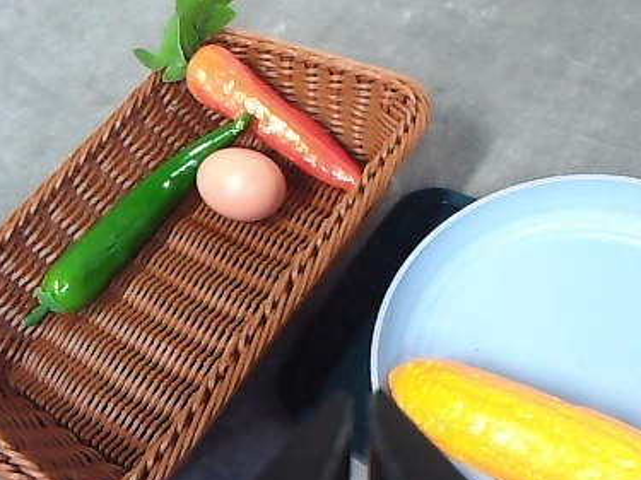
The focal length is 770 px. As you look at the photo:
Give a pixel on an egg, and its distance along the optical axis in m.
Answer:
(241,183), 0.460 m

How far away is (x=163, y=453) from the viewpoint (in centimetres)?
34.4

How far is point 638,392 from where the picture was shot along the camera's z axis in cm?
36.0

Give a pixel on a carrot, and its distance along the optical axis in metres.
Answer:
(270,117), 0.482 metres

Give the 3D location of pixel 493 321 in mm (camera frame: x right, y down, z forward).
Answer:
(91, 43, 401)

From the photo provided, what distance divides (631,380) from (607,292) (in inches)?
1.92

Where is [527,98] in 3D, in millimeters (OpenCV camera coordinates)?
(137, -94, 504)

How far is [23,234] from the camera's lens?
1.537ft

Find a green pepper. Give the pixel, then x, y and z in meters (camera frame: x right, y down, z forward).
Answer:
(129, 229), at (-0.116, -0.006, 0.476)

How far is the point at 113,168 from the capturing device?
50.2cm

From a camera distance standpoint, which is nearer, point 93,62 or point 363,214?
point 363,214

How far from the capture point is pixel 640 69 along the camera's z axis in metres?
0.492

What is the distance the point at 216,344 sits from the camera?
44.0 centimetres

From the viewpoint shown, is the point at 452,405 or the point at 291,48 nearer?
the point at 452,405

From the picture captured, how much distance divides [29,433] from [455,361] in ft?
0.715

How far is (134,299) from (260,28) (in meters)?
0.269

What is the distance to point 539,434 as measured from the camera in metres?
0.319

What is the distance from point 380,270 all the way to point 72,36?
0.410m

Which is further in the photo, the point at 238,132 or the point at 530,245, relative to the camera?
the point at 238,132

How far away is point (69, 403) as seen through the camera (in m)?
0.445
